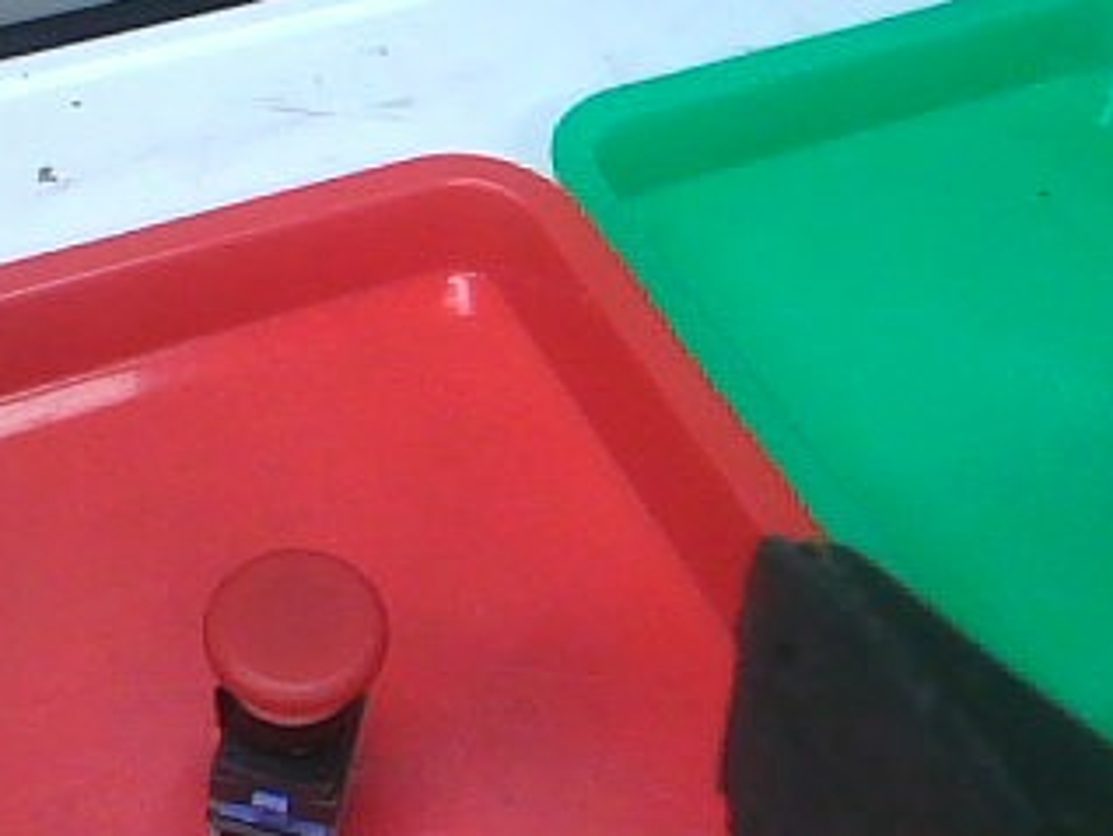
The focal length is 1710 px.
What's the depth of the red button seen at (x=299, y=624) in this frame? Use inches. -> 13.7in
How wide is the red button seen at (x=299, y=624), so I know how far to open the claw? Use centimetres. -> 3.6cm
